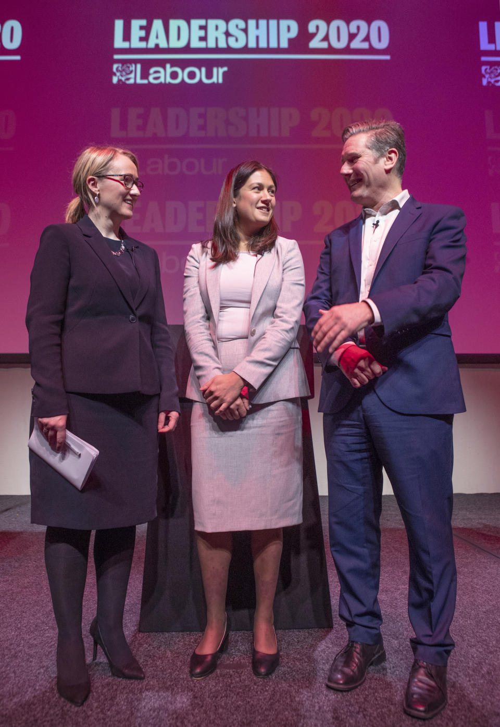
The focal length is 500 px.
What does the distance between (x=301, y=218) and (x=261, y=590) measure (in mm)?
2596

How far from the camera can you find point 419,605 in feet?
4.60

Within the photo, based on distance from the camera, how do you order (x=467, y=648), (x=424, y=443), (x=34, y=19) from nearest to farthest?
(x=424, y=443), (x=467, y=648), (x=34, y=19)

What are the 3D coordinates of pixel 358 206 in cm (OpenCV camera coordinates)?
(79, -114, 360)

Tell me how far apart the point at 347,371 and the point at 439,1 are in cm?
343

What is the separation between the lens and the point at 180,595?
1839 millimetres

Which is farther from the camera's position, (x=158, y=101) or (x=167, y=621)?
(x=158, y=101)

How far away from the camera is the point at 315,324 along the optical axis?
1.58 m

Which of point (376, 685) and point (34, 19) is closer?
point (376, 685)

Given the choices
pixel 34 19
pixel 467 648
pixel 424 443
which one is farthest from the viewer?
pixel 34 19

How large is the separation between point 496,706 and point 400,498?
58cm

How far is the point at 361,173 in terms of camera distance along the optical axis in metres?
1.60

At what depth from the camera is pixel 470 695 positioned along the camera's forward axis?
4.52ft

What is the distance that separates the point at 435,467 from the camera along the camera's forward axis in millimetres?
1410

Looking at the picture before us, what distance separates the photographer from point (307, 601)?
185 centimetres

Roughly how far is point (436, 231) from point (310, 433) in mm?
876

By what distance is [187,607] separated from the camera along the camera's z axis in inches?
72.3

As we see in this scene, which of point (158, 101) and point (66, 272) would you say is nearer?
point (66, 272)

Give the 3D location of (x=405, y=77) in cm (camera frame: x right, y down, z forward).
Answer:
(109, -199, 347)

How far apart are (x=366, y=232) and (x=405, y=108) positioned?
2.37 metres

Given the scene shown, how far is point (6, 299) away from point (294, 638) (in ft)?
9.63

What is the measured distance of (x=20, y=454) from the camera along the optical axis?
408 cm

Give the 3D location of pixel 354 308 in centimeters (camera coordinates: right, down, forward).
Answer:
(28, -15, 135)
